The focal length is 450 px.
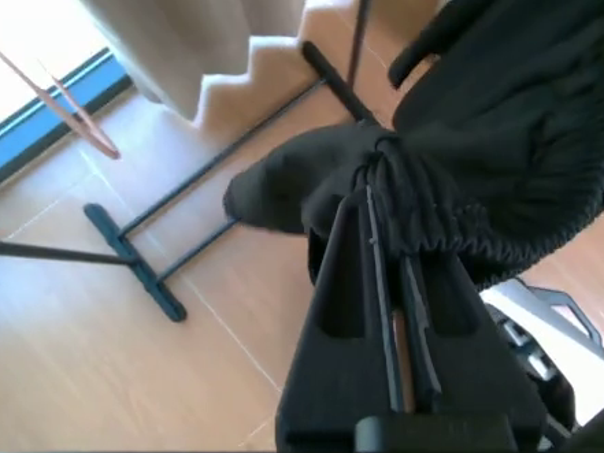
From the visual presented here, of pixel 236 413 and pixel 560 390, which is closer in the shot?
pixel 560 390

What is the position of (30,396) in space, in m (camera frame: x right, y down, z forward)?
(-0.719, 0.455, 1.284)

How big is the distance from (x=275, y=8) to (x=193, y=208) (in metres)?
0.584

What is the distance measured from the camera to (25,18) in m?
1.059

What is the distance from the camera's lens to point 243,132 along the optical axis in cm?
133.0

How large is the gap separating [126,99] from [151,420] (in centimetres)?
90.1

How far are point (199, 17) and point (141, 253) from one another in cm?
65.4

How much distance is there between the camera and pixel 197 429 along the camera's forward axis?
1.259m

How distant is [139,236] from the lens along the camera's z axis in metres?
1.313

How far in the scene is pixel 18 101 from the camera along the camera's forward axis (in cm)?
126.0

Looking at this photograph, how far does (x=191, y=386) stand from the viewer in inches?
50.03

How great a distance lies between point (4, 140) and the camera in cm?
128.1

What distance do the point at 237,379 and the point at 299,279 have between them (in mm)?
321

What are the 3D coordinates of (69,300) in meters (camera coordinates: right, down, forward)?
(-0.633, 0.203, 1.306)

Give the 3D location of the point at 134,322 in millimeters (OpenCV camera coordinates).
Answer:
(-453, 263, 1292)

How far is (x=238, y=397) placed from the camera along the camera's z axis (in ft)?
4.147

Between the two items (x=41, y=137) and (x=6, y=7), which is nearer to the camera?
(x=6, y=7)

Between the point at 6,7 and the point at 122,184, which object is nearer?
the point at 6,7

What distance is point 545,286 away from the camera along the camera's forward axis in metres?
1.236

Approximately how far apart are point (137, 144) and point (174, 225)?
0.255 m

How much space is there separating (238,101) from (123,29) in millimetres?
507
